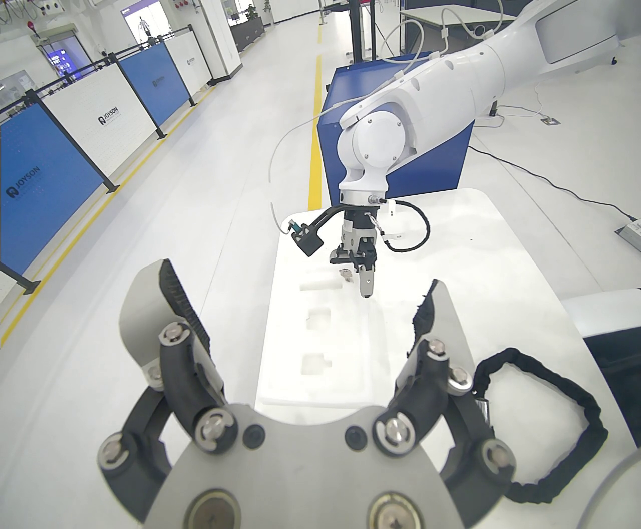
- Depth estimate for pixel x=150, y=87, please. Answer in a sentence.
- Along the camera's viewing axis, pixel x=150, y=87 is 11.5 feet out.
- Where along the depth axis is pixel x=519, y=92, counting from the camera? Answer in a sentence.
- Measured from the camera, pixel x=519, y=92 is 7.4 feet away.
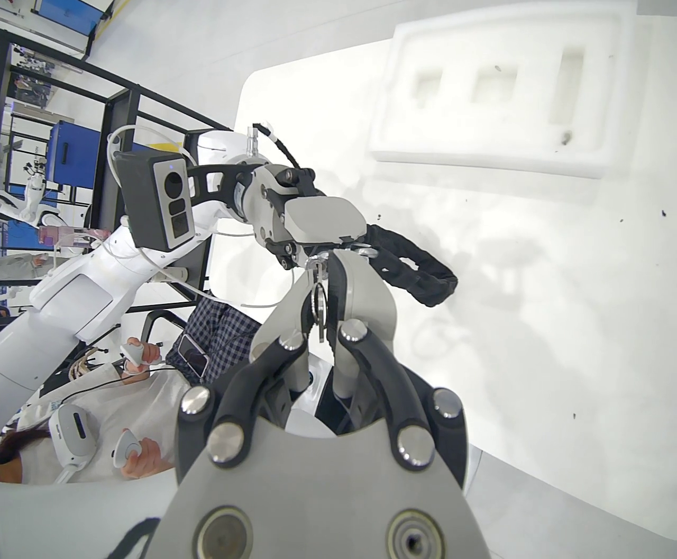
- Depth estimate for pixel x=158, y=403, please. Answer in a sentence.
- Along the camera's viewing axis, pixel x=158, y=403 is 2.3 feet out.
- Where along the depth axis is pixel x=96, y=422, counting from the camera? Answer in a sentence.
- Measured from the camera, pixel x=96, y=422 is 2.0 feet away.
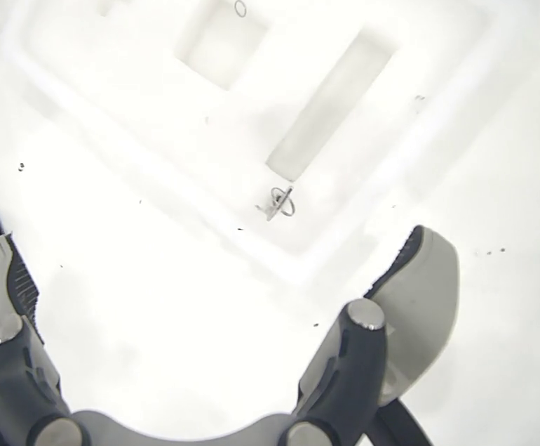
- Depth estimate for pixel x=360, y=273, please. Answer in a sentence.
- Along the camera's viewing axis, pixel x=360, y=273 is 0.9 feet out.
- Where along the depth axis is pixel x=216, y=97, counting from the camera? Answer in a sentence.
- Measured from the camera, pixel x=216, y=97 is 0.7 feet away.
